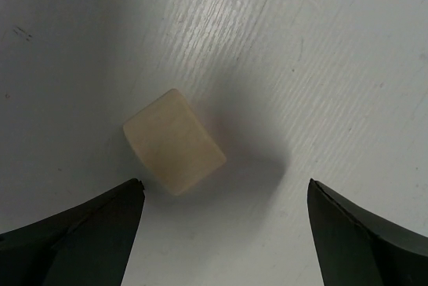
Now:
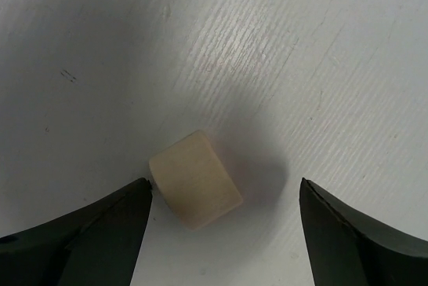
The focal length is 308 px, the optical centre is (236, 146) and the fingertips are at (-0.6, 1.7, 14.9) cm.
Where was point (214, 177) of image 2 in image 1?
[192, 136]
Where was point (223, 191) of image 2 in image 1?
[203, 151]
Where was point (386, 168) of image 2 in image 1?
[372, 119]
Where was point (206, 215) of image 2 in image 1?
[188, 177]
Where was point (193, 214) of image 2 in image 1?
[174, 176]
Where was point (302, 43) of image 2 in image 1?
out of view
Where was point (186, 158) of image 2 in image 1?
[162, 118]
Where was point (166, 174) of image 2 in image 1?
[142, 137]
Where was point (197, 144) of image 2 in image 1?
[173, 103]
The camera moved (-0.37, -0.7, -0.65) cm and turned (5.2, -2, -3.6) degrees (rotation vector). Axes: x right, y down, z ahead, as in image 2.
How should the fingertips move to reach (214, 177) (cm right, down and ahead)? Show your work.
In image 1: (192, 136)
Lens distortion: small
Without the rotation = (192, 136) rotated by (-5.2, 2, 3.6) degrees = (203, 162)
Parallax in y = 162 − 177 = -15 px
Pixels from centre = 162 − 146 = 16 px
Depth = (focal length × move down − pixels from centre × move ahead) ÷ parallax = (308 × (-0.7) − 16 × (-0.65)) ÷ (-15) = (-215.6 − (-10.4)) ÷ (-15) = -205.2 ÷ (-15) = 13.7 cm
Right of the camera = (x − centre x) × depth ÷ focal length = (214 − 236) × 13.7 ÷ 308 = -1.0 cm
Down from the camera = (y − centre y) × depth ÷ focal length = (177 − 146) × 13.7 ÷ 308 = 1.4 cm
Offset = (right, down, depth) − fingertips = (-1.0, 1.4, 13.7) − (-0.6, 1.7, 14.9) = (-0.4, -0.3, -1.2) cm
Is that point where the fingertips would close? maybe
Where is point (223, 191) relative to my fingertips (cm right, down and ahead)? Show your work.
In image 1: (203, 151)
Lens distortion: small
Without the rotation = (203, 151) rotated by (-5.2, 2, 3.6) degrees = (213, 177)
Parallax in y = 177 − 191 = -14 px
Pixels from centre = 177 − 146 = 31 px
Depth = (focal length × move down − pixels from centre × move ahead) ÷ parallax = (308 × (-0.7) − 31 × (-0.65)) ÷ (-14) = (-215.6 − (-20.15)) ÷ (-14) = -195.45 ÷ (-14) = 14.0 cm
Right of the camera = (x − centre x) × depth ÷ focal length = (223 − 236) × 14.0 ÷ 308 = -0.6 cm
Down from the camera = (y − centre y) × depth ÷ focal length = (191 − 146) × 14.0 ÷ 308 = 2.0 cm
Offset = (right, down, depth) − fingertips = (-0.6, 2.0, 14.0) − (-0.6, 1.7, 14.9) = (0.0, 0.3, -0.9) cm
Is that point where the fingertips would close? yes
